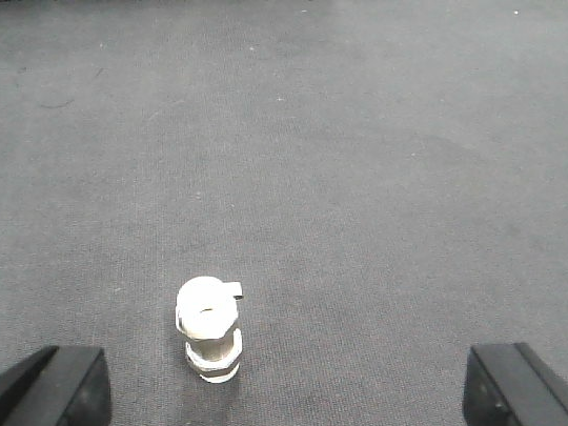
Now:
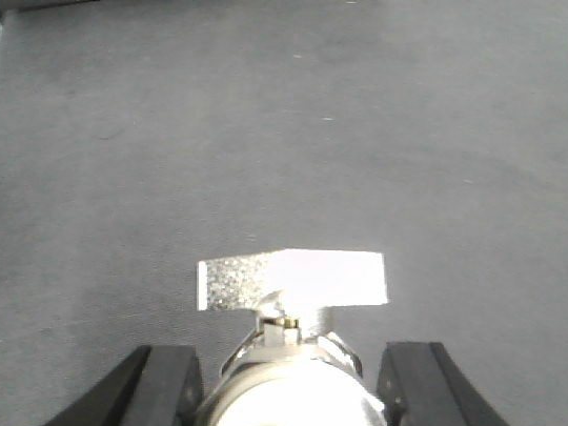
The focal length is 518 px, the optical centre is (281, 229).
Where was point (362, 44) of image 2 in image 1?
[313, 43]
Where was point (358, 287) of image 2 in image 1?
moved
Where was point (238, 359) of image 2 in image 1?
moved
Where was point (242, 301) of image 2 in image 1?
moved
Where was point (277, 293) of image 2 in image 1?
moved
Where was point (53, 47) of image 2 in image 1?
[7, 32]
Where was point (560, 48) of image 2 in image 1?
[495, 55]
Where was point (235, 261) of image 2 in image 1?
moved
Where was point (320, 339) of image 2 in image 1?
moved
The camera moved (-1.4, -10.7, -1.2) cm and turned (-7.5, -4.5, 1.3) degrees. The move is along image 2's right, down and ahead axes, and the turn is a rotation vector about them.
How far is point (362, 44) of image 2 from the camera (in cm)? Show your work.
Match in image 1: (313, 43)
Lens distortion: small
Without the rotation = (313, 43) rotated by (7.5, 4.5, -1.3) degrees = (352, -41)
Disparity in y = -41 − 44 = -85 px
Pixels from centre = -41 − 229 = -270 px
Depth = (focal length × move down − pixels from centre × move ahead) / disparity = (518 × (-10.7) − (-270) × (-1.2)) / (-85) = (-5542.6 − 324) / (-85) = -5866.6 / (-85) = 69.0 cm
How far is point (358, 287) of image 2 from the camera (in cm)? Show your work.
Match in image 1: it moved, so can't triangulate
Depth by eye ≈ 13.0 cm
